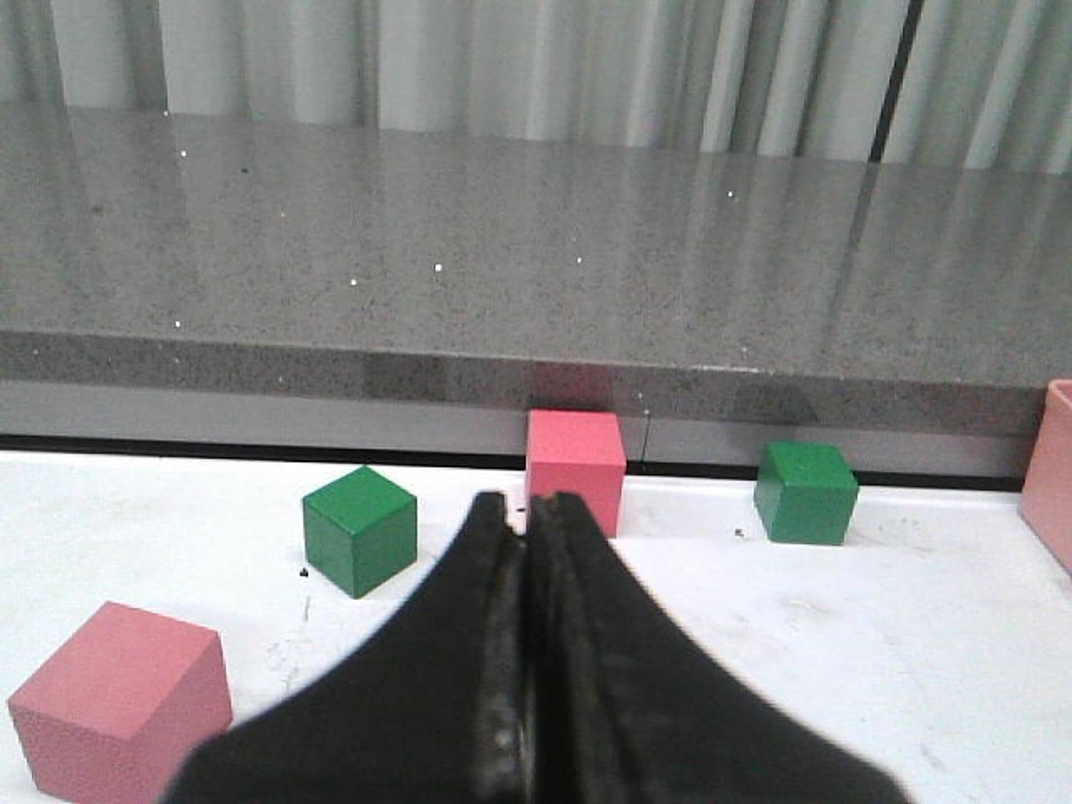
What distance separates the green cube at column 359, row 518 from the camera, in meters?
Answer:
0.462
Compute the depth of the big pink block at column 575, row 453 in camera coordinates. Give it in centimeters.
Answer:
51.4
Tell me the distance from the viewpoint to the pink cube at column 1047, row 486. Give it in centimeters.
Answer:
55.3
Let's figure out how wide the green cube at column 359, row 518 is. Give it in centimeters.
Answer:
7.5
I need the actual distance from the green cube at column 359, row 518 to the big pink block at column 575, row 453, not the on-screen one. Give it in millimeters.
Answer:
138
